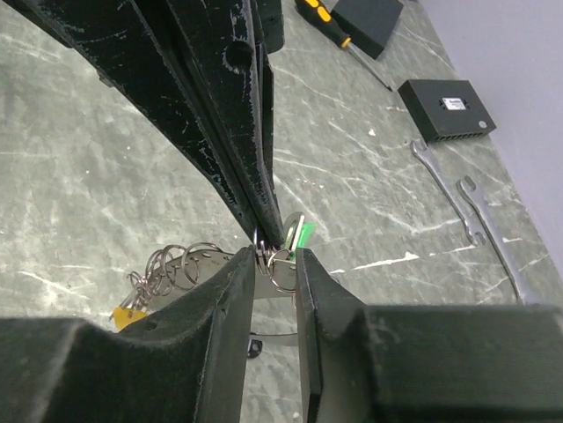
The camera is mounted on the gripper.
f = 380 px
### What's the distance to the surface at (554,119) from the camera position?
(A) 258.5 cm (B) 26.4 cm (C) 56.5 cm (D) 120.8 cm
C

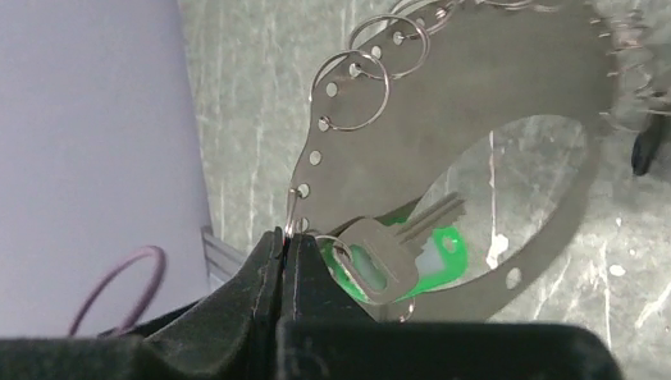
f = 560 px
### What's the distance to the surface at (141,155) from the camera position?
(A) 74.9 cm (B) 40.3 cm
A

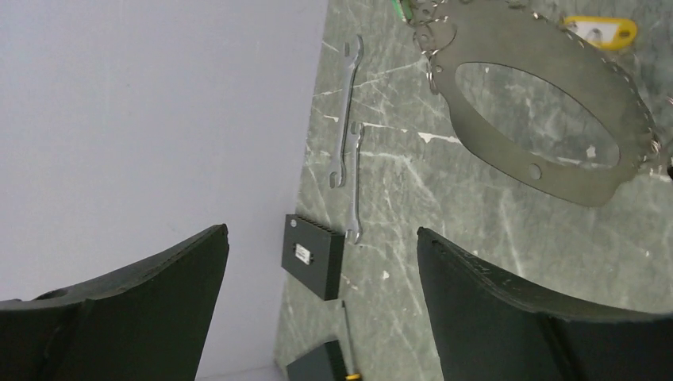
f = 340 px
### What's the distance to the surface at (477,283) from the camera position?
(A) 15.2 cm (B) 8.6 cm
B

